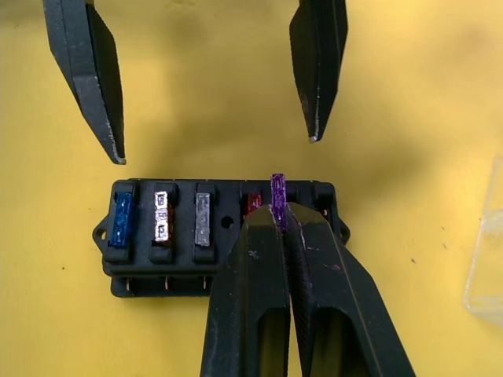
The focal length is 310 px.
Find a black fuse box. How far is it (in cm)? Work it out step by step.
Pixel: (144, 267)
Edges: (181, 180), (181, 295)
Size in pixels = 295 - 180 = 115 px
True size ≈ 4.5 cm
Depth = focal length × true size / size in pixels = 310 × 4.5 / 115 = 12.1 cm
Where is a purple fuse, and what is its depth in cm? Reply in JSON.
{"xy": [278, 182], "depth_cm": 10.3}
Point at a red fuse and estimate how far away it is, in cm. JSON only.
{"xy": [254, 200], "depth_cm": 11.9}
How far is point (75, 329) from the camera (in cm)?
12.1
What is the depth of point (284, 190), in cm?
10.3
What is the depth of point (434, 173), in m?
0.165
